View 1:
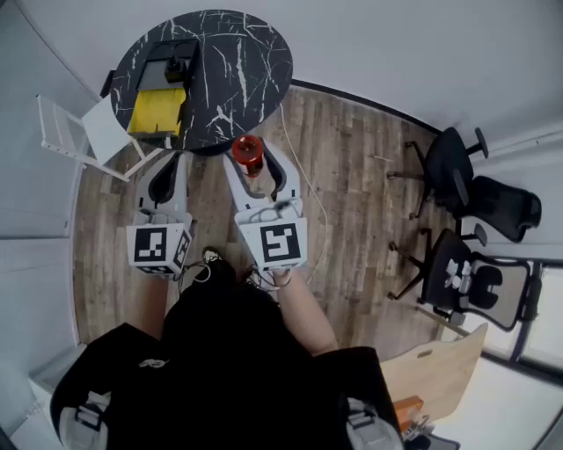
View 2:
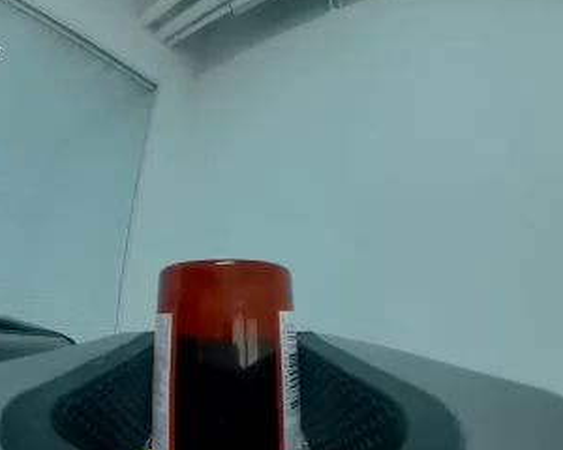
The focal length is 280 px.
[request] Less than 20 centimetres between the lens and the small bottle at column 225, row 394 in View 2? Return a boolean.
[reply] true
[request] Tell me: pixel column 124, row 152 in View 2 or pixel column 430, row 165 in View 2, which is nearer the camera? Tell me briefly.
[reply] Pixel column 430, row 165 in View 2.
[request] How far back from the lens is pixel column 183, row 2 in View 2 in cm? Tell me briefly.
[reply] Around 146.0 centimetres.
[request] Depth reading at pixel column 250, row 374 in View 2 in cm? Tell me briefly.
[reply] About 8.7 centimetres from the camera.
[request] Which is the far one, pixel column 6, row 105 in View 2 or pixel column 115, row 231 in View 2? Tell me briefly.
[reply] Pixel column 115, row 231 in View 2, by depth.
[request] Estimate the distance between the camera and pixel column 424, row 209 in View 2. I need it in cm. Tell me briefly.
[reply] 98.9 centimetres.
